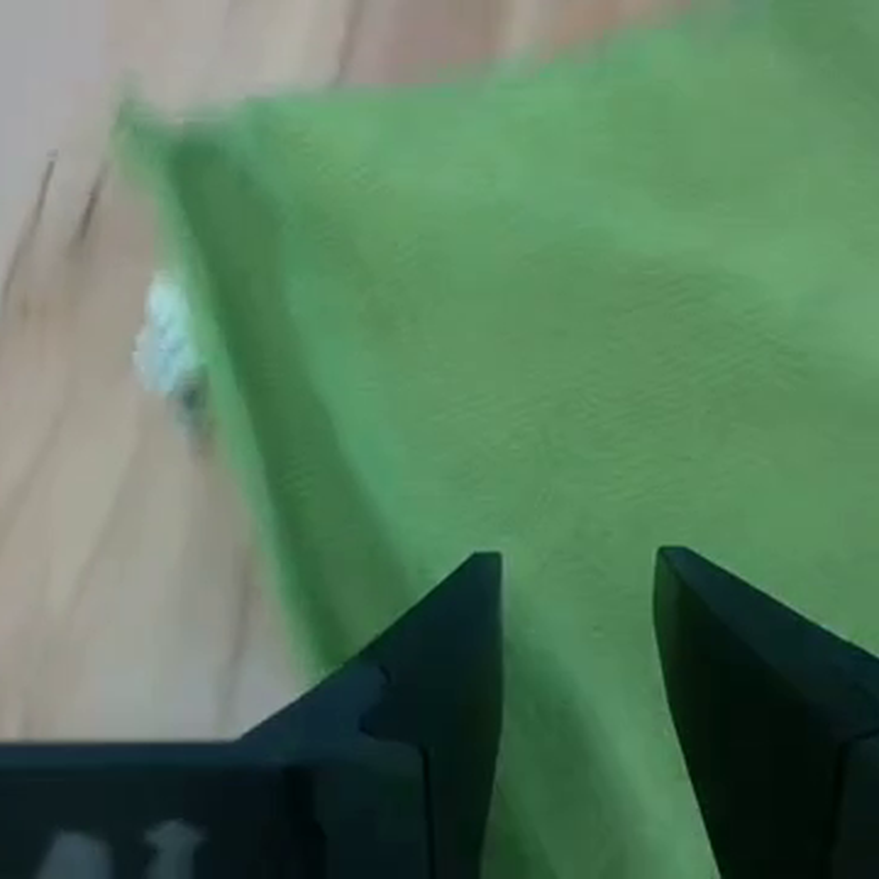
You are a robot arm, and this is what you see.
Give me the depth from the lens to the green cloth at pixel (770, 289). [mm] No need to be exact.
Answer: about 155 millimeters
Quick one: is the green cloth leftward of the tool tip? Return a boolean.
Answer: false
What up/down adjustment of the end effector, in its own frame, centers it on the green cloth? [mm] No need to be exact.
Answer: 32 millimeters up
